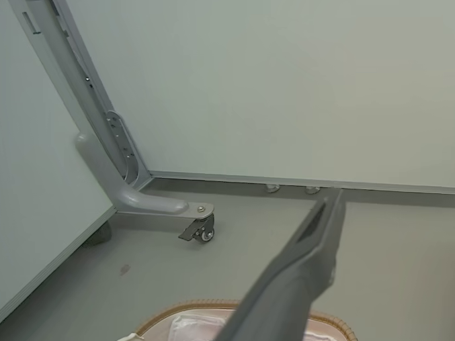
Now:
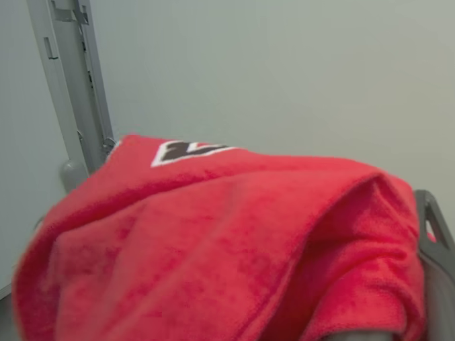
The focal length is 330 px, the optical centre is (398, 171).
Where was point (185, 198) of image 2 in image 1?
out of view
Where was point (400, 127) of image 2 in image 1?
[384, 33]
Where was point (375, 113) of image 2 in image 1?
[357, 24]
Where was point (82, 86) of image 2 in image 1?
[70, 62]
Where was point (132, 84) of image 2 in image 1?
[117, 51]
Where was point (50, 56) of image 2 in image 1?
[33, 30]
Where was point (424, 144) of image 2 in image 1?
[411, 46]
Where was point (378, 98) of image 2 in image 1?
[357, 7]
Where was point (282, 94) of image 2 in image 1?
[263, 26]
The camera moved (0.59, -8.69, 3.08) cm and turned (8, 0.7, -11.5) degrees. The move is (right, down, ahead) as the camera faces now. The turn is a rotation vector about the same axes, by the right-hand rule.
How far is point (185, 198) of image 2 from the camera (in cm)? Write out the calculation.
Same point in image 1: out of view, so can't triangulate
Estimated depth ≈ 8.1 cm
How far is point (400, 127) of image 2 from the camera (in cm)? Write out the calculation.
Same point in image 1: (384, 33)
Lens distortion: small
Without the rotation = (384, 33) rotated by (-8, -0.7, 11.5) degrees = (403, 84)
Shift in y = 84 − 127 = -43 px
Pixels from centre = 84 − 171 = -87 px
Depth = (focal length × move down − pixels from centre × move ahead) / shift = (330 × (-8.69) − (-87) × 3.08) / (-43) = (-2867.7 − (-267.96)) / (-43) = -2599.74 / (-43) = 60.5 cm
